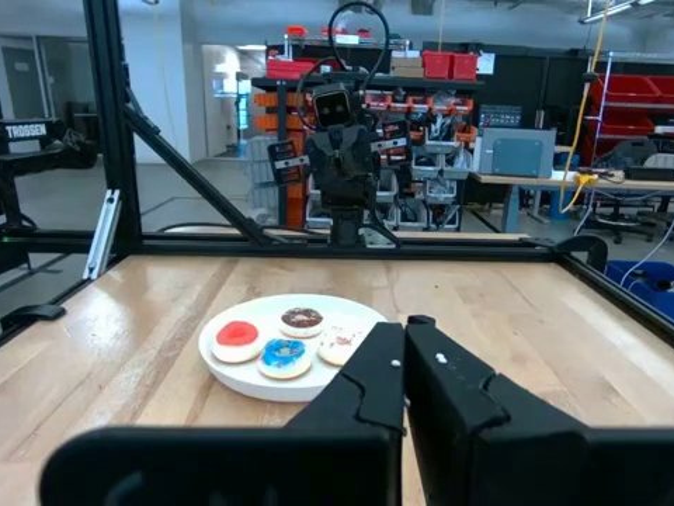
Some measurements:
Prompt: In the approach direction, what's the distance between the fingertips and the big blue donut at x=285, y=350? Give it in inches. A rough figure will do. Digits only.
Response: 11

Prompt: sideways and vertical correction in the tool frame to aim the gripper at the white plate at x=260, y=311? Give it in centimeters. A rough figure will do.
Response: left 12, then down 19

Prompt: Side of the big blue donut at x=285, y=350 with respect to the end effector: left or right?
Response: left

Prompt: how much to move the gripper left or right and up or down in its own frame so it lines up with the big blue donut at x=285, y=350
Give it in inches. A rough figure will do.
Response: left 3, then down 7

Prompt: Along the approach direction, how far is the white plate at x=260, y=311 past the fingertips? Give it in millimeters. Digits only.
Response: 366

